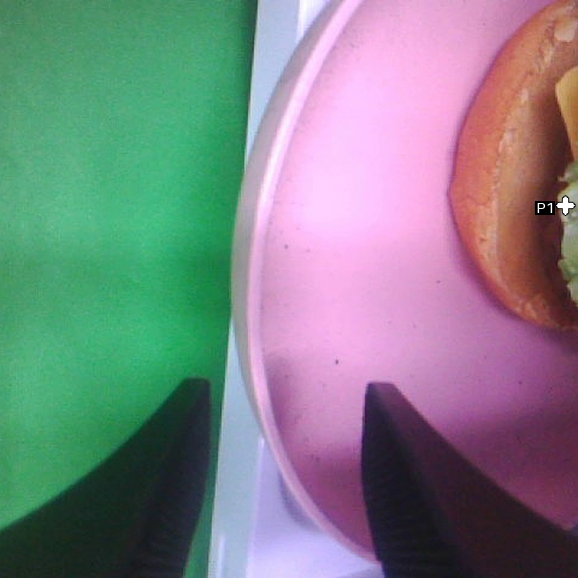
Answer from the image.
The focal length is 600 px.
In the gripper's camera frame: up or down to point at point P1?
up
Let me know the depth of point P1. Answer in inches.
6.2
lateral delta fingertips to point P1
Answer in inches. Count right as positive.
+2.8
